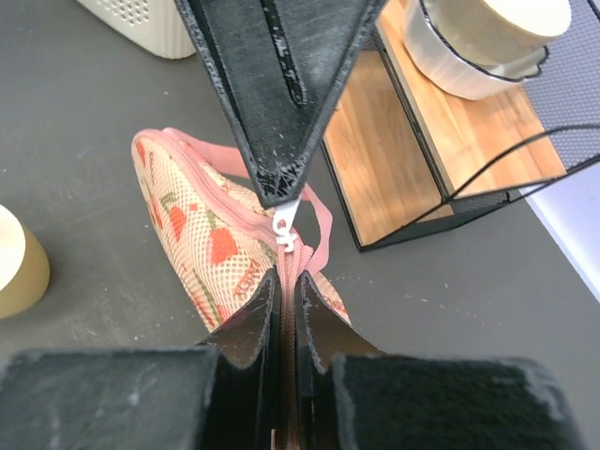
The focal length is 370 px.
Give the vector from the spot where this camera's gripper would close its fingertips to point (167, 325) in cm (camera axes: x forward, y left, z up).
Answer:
(20.8, 12.5, -7.5)

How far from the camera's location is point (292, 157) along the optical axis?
0.12m

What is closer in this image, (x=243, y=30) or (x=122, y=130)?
(x=243, y=30)

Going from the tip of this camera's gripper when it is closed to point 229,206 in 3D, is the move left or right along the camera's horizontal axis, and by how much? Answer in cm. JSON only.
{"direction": "left", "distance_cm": 3.4}

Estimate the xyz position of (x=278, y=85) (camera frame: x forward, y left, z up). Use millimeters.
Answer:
(115, 7, 45)

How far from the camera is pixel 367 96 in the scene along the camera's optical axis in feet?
1.70

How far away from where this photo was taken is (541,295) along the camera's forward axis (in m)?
0.52

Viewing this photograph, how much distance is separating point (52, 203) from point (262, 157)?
1.085 ft

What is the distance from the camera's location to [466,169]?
1.034ft

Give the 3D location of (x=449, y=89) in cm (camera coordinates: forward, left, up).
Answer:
(33.3, -13.7, 12.7)

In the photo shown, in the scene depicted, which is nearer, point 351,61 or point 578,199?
point 351,61

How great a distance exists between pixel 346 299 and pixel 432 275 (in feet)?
0.42

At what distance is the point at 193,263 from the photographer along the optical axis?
0.19 meters

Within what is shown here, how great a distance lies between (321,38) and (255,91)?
0.03m

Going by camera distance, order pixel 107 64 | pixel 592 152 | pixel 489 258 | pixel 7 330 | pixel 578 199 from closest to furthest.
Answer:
pixel 7 330 → pixel 592 152 → pixel 107 64 → pixel 489 258 → pixel 578 199

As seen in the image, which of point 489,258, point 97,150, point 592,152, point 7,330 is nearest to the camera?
point 7,330

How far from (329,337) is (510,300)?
51.3cm

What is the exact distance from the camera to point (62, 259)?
1.136ft

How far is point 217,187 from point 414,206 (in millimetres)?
339

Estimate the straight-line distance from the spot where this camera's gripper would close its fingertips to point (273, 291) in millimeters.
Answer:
31

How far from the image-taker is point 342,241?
44.7 centimetres

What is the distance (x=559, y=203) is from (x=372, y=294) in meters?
0.37

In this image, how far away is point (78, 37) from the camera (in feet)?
1.39

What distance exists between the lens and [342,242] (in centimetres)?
44.7

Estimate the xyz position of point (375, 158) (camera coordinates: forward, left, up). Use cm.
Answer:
(48.6, -10.0, 9.2)

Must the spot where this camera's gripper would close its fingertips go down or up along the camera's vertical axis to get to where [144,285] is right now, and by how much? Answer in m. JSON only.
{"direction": "down", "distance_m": 0.036}
